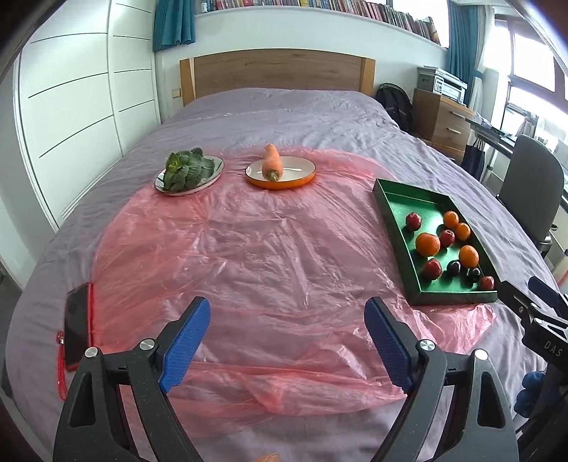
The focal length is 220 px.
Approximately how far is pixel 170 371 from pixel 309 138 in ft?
2.631

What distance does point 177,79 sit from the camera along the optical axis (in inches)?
50.89

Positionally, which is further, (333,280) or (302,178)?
(302,178)

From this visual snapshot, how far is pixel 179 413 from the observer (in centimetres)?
15.4

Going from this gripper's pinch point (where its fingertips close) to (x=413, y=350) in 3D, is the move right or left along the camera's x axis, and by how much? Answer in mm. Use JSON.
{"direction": "right", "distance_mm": 49}

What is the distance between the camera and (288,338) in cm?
22.8

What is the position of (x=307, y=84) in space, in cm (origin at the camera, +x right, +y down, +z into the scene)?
(17.7, -121.3, 138.0)

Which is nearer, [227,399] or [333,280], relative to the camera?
[227,399]

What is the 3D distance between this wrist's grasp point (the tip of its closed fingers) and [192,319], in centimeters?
5.9

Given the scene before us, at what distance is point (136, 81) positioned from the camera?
3.254 feet

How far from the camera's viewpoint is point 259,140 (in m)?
0.690

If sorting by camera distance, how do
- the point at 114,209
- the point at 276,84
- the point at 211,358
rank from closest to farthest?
the point at 211,358, the point at 114,209, the point at 276,84

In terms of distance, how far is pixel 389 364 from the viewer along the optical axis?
0.242ft

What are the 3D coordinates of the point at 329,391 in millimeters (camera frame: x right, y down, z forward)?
(45, 152, 177)

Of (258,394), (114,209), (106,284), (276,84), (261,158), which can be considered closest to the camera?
(258,394)

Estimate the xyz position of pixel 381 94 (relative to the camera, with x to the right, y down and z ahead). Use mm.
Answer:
(802, -1200, 1377)

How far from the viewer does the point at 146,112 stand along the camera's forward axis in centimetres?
124.4

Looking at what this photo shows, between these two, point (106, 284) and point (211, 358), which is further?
point (106, 284)

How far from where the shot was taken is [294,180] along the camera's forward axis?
1.505 ft

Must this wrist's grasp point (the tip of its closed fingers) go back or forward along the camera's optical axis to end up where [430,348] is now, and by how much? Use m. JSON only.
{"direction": "back", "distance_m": 0.067}

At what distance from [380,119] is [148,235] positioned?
4.464ft

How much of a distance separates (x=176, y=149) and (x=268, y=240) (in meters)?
0.590

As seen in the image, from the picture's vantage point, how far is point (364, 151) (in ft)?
2.194

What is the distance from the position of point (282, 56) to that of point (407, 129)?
3.830ft

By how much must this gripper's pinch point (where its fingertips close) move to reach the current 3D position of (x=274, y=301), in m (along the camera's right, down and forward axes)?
(-0.013, 0.042, 0.134)

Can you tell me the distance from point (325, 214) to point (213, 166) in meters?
0.301
